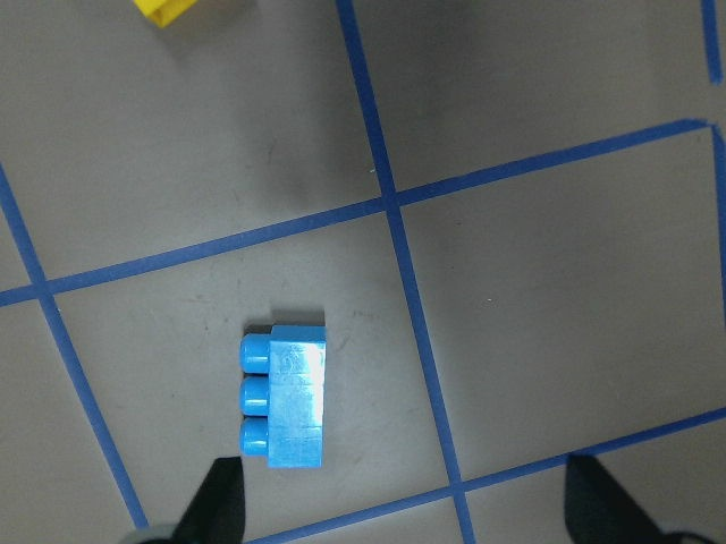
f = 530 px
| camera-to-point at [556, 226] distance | 37.5cm |
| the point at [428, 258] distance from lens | 37.1cm |
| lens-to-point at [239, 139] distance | 33.8cm |
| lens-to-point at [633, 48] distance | 35.0cm |
